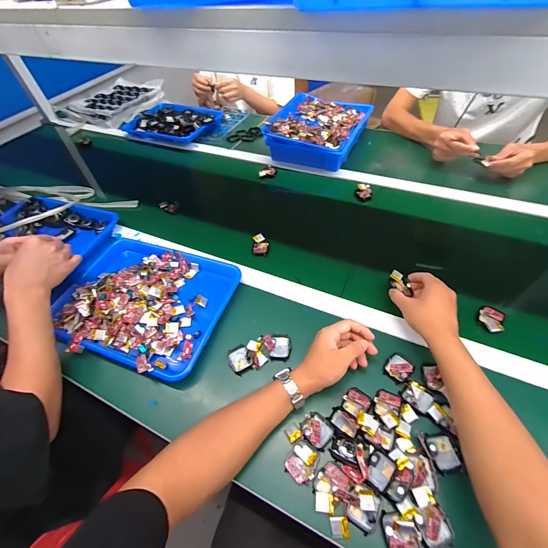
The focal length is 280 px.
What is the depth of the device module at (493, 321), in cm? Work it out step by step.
Edges: (477, 317), (505, 317)
Physical size ≈ 5.0 cm
Size in the image = 505 - 477 = 28 px
Distance = focal length * physical size / size in the image = 280 * 5.0 / 28 = 50.0 cm
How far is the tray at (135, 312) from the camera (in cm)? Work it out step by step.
Edges: (59, 296), (205, 344)
Physical size ≈ 31.2 cm
Size in the image = sqrt((205 - 59)^2 + (344 - 296)^2) = 154 px
Distance = focal length * physical size / size in the image = 280 * 31.2 / 154 = 56.7 cm
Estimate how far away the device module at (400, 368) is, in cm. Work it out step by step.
Edges: (386, 361), (411, 379)
Physical size ≈ 5.0 cm
Size in the image = sqrt((411 - 386)^2 + (379 - 361)^2) = 31 px
Distance = focal length * physical size / size in the image = 280 * 5.0 / 31 = 45.2 cm
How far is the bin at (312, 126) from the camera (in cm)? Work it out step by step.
Edges: (264, 125), (357, 140)
Physical size ≈ 29.7 cm
Size in the image = sqrt((357 - 264)^2 + (140 - 125)^2) = 94 px
Distance = focal length * physical size / size in the image = 280 * 29.7 / 94 = 88.5 cm
